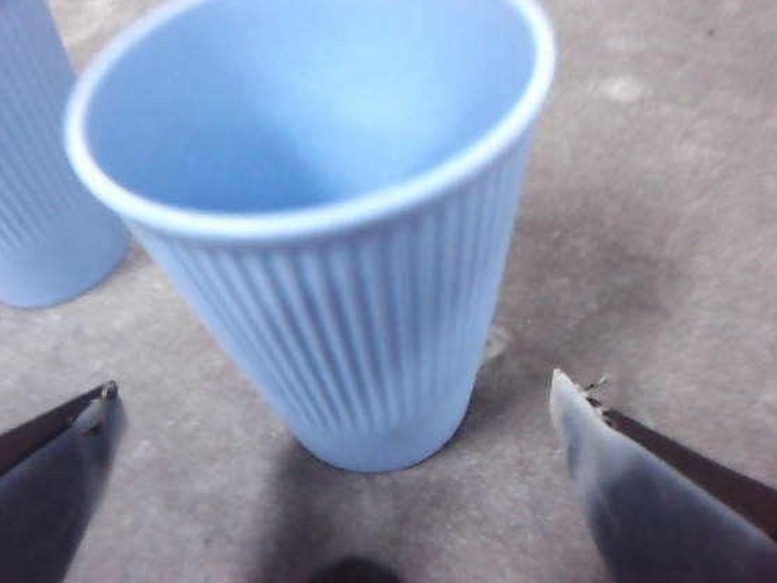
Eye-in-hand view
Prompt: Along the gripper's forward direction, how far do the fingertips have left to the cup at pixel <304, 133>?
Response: 0.045 m along the approach axis.

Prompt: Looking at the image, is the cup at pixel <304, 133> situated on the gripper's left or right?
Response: My answer: left.

